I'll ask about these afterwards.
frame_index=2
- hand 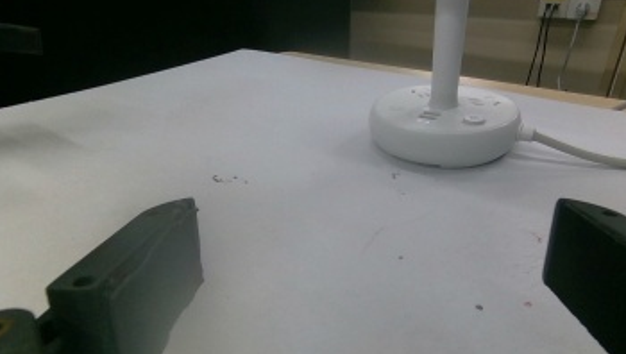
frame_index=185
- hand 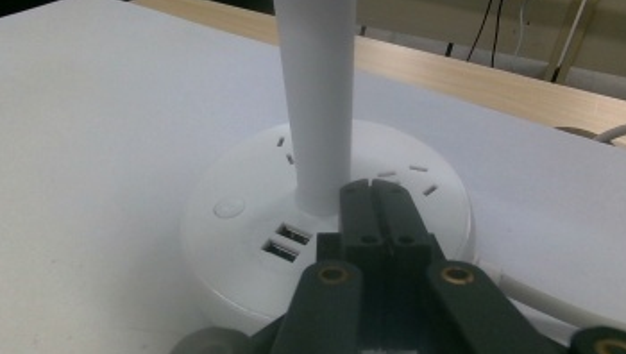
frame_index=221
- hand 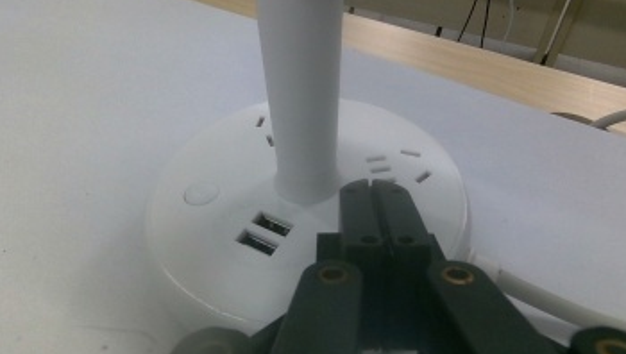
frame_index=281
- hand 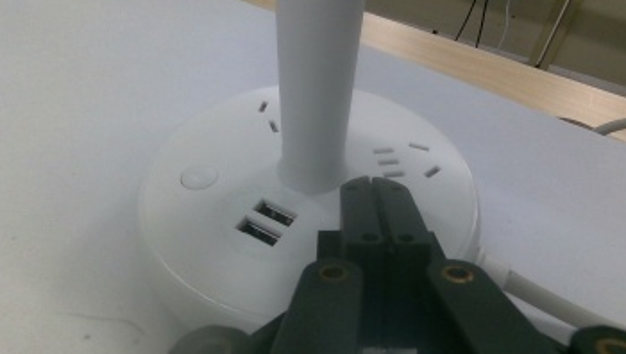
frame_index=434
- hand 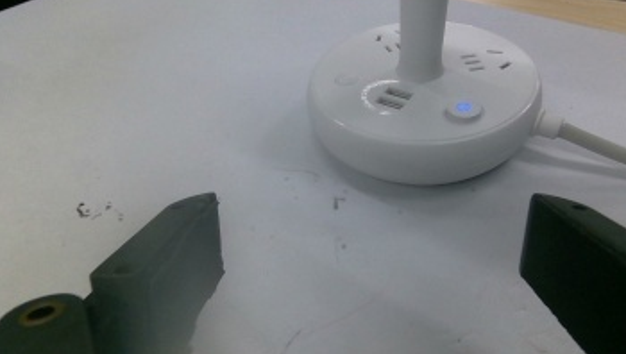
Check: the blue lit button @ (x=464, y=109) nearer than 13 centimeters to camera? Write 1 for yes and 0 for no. 0
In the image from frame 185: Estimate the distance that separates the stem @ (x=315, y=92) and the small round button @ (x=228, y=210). 6.2 centimeters
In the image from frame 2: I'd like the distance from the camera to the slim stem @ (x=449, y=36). 27.5 centimeters
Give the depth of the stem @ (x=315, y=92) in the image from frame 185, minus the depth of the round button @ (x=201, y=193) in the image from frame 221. -2.3 centimeters
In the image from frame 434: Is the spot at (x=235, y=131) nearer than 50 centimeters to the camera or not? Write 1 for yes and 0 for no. 1
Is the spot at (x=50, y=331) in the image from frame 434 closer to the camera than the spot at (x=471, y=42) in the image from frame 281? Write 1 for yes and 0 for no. 1
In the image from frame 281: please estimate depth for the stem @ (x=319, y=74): 9.7 centimeters
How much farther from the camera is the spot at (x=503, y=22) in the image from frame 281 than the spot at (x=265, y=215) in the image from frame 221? 103.9 centimeters
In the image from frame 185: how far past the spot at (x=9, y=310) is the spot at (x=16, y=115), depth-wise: 11.7 centimeters
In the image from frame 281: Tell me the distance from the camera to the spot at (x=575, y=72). 113.2 centimeters
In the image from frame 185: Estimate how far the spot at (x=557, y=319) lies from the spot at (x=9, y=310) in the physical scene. 20.5 centimeters
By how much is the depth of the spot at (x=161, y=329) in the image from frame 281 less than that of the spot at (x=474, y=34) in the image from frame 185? 113.0 centimeters
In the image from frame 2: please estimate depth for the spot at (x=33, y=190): 30.0 centimeters
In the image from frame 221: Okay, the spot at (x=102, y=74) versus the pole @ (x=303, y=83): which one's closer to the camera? The pole @ (x=303, y=83)
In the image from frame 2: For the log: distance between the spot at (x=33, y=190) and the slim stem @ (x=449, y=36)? 32.6 centimeters
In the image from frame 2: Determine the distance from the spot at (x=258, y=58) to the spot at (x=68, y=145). 34.0 centimeters
